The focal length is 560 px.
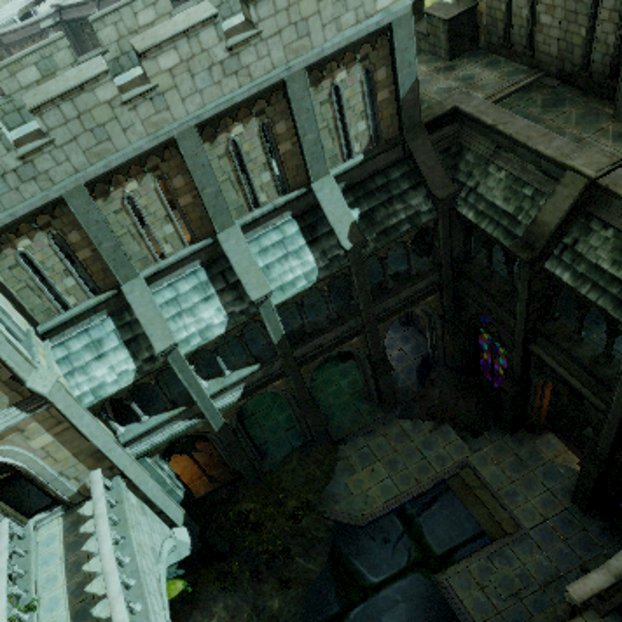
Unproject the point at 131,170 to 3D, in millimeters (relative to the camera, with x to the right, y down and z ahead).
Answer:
(-4719, -3668, 14140)

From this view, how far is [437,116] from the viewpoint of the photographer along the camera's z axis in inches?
705

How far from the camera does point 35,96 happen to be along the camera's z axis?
1202 cm

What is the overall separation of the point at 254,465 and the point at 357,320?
7127mm

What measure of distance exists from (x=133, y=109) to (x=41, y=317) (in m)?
6.61

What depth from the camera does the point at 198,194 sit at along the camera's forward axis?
15530mm

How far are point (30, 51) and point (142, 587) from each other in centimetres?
1451

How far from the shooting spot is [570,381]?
57.2 feet

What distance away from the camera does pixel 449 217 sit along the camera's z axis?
734 inches

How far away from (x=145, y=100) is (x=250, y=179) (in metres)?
3.90

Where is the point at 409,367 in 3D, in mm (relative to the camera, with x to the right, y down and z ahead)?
(4111, 2488, 25101)

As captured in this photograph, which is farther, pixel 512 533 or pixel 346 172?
pixel 512 533

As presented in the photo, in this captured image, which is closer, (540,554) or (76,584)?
(76,584)

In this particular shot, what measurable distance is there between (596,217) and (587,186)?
95cm

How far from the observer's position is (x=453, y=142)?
60.4 ft

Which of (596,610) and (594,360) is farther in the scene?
(594,360)

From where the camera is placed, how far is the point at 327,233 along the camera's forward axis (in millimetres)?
17683

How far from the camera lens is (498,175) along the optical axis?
17.2 m

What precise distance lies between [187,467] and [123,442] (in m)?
6.02

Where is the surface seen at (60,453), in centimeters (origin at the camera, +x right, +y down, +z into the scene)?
(-729, 412, 1526)

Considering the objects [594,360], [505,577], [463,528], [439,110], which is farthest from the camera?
[463,528]

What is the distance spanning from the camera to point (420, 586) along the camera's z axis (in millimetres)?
19752

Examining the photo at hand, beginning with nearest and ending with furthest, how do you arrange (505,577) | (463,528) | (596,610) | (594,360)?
(596,610) < (594,360) < (505,577) < (463,528)
